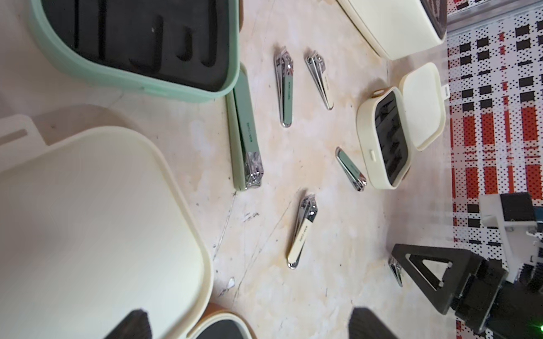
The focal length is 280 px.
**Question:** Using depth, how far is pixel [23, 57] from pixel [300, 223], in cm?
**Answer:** 20.6 cm

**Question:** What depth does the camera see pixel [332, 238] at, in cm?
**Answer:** 28.7 cm or so.

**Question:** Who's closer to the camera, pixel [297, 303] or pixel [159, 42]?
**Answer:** The nearer one is pixel [159, 42].

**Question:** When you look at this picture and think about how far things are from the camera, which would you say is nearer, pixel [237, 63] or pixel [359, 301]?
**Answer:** Pixel [237, 63] is closer to the camera.

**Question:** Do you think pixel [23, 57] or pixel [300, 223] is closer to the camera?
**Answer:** Pixel [23, 57] is nearer.

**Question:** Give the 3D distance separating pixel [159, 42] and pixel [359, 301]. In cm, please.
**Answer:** Just about 31.1 cm.

